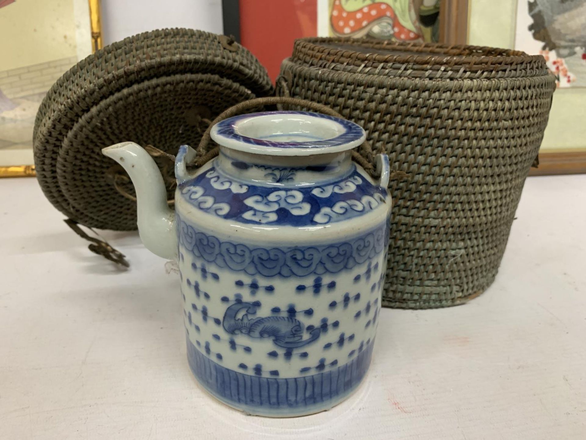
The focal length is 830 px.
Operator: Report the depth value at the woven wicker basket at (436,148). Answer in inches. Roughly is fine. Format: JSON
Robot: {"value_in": 21}
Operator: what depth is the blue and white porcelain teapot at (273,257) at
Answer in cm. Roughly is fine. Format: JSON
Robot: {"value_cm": 45}
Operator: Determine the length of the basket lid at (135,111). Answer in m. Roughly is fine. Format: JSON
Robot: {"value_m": 0.17}
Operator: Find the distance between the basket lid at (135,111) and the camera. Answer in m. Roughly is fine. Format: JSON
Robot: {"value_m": 0.57}
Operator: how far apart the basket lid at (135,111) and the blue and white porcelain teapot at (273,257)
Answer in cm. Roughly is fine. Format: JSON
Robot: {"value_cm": 18}
